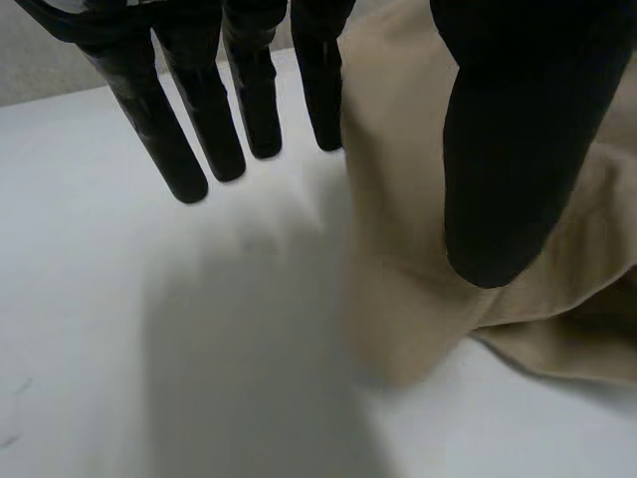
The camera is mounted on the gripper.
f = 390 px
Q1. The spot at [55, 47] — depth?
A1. The image puts the spot at [55, 47] at a depth of 55.8 centimetres.

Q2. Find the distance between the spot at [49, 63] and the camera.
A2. The distance between the camera and the spot at [49, 63] comes out to 56.6 centimetres.

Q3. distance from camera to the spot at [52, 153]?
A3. The image puts the spot at [52, 153] at a depth of 45.7 centimetres.

